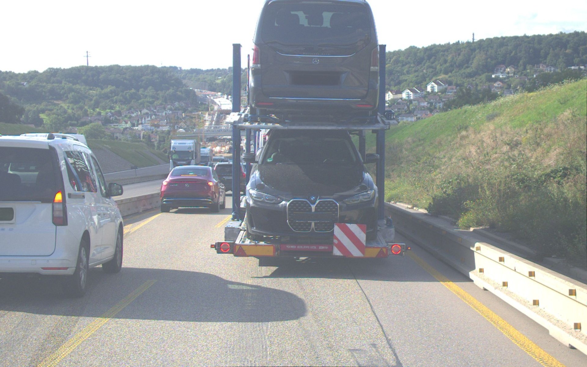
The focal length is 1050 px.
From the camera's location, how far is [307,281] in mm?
13542

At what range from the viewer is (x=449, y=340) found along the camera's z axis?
29.6 ft

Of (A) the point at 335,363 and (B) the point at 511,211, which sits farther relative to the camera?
(B) the point at 511,211

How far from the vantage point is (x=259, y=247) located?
13.8 m

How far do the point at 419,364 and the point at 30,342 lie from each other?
3.28 m

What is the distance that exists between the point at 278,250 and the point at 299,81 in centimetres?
231

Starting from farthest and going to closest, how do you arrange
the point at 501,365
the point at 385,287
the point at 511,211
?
the point at 511,211, the point at 385,287, the point at 501,365

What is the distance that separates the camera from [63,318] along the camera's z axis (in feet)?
34.3

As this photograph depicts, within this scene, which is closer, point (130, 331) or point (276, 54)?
point (130, 331)

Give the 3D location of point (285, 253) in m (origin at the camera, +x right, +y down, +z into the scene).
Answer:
(-0.08, 0.96, 13.60)

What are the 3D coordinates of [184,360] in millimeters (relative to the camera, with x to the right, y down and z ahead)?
(-822, 1380, 8075)

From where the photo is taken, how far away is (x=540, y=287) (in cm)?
1032

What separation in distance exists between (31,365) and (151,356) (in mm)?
956

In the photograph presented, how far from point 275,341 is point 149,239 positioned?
12030 mm

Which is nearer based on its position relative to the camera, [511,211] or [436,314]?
[436,314]

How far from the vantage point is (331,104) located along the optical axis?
14.3 m

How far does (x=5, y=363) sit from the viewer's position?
8050mm

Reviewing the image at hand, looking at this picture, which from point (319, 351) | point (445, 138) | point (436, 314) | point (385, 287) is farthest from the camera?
point (445, 138)

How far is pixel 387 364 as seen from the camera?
8.14 meters

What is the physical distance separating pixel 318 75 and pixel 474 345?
6.30 metres

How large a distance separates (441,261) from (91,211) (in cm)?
638

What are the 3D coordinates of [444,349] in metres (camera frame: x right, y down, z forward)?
(1.26, 1.39, 8.65)

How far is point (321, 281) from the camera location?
44.3 feet
